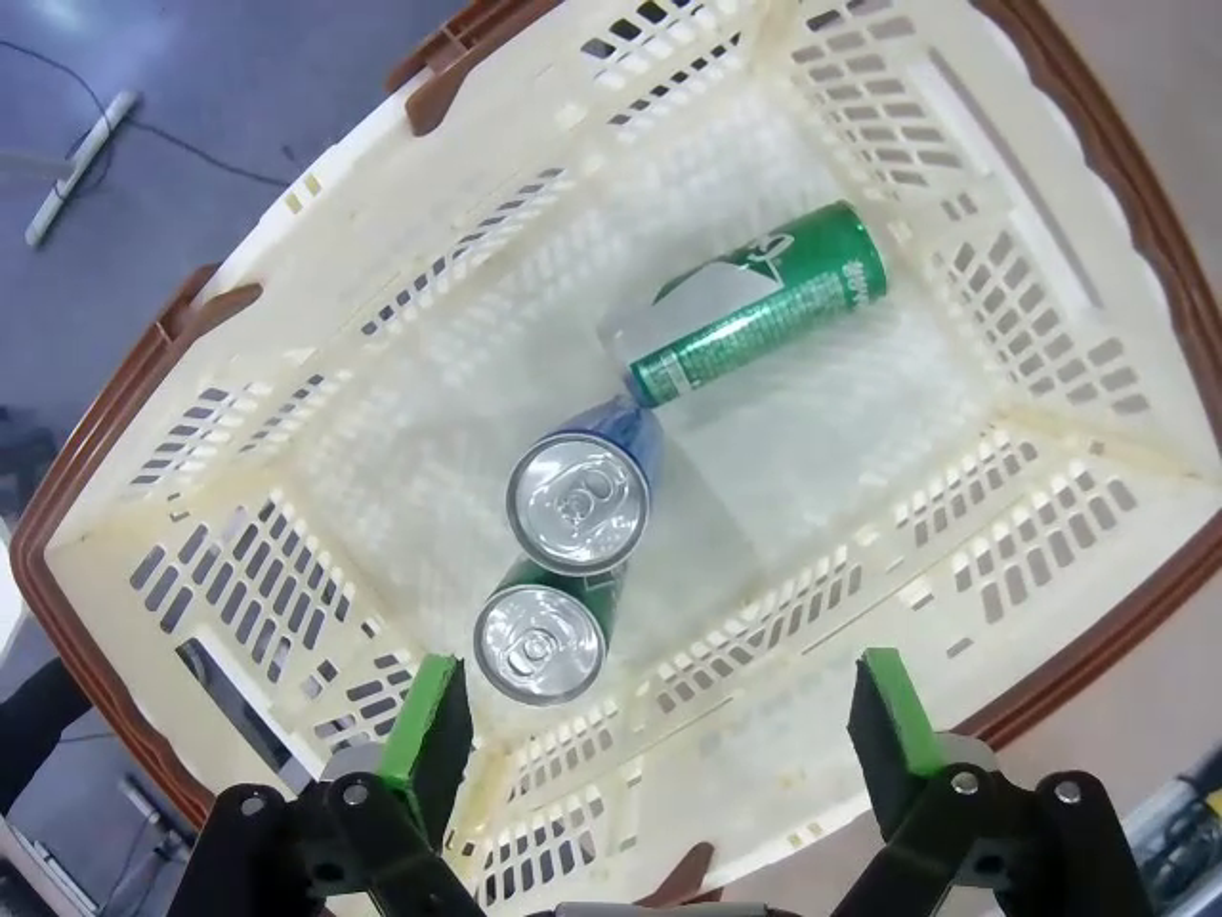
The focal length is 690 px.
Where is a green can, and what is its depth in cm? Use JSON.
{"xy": [760, 304], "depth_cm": 29.8}
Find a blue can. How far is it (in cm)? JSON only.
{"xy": [581, 497], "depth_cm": 24.0}
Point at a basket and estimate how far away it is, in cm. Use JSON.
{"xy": [1068, 631], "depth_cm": 17.6}
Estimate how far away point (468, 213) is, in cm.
26.2
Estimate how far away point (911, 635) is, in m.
0.243
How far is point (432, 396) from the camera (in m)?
0.374
